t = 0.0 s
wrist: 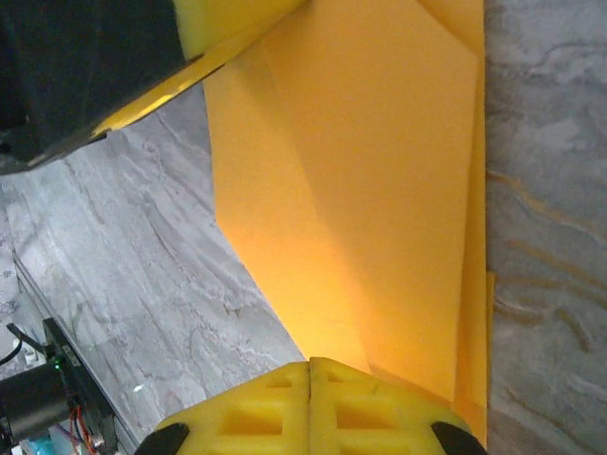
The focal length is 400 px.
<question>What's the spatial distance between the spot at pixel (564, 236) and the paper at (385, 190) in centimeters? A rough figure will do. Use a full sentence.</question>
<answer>Measured in 3D, the distance from the spot at pixel (564, 236) to the paper at (385, 190) is 4 cm.</answer>
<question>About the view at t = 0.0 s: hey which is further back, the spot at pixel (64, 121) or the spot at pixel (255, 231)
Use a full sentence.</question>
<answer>Seen from the camera, of the spot at pixel (64, 121) and the spot at pixel (255, 231) the further one is the spot at pixel (255, 231).</answer>
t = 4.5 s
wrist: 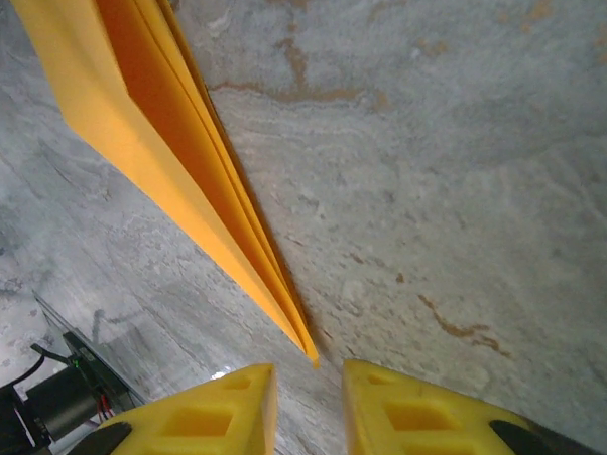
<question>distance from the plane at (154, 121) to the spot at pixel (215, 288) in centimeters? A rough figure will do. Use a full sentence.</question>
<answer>The actual distance between the plane at (154, 121) and the spot at pixel (215, 288) is close to 6 cm.</answer>
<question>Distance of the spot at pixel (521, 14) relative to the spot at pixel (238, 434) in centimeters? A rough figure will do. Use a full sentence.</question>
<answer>The spot at pixel (521, 14) lies at a distance from the spot at pixel (238, 434) of about 7 cm.</answer>
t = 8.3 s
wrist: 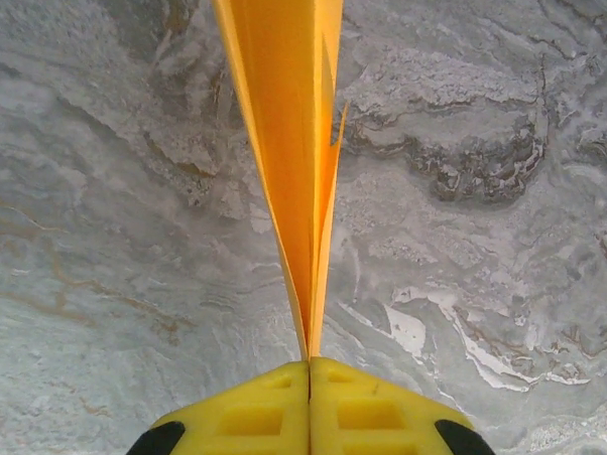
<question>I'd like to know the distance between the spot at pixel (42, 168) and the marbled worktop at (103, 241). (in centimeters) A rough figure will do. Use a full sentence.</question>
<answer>The 3D distance between the spot at pixel (42, 168) and the marbled worktop at (103, 241) comes to 4 cm.</answer>
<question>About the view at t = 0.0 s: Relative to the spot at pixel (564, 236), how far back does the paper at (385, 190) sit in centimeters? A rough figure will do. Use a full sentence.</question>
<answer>Behind the spot at pixel (564, 236), at a greater camera distance, sits the paper at (385, 190), by 2 cm.</answer>
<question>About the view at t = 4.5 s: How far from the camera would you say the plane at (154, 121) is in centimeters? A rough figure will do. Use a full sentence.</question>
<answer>From the lens, the plane at (154, 121) is about 10 cm away.</answer>
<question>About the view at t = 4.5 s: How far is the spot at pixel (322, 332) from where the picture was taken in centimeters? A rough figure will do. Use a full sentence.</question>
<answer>By my estimate, the spot at pixel (322, 332) is 10 cm from the camera.</answer>
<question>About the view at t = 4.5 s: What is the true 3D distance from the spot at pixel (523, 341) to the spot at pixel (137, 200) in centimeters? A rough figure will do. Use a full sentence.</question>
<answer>The segment joining the spot at pixel (523, 341) and the spot at pixel (137, 200) has a length of 13 cm.</answer>
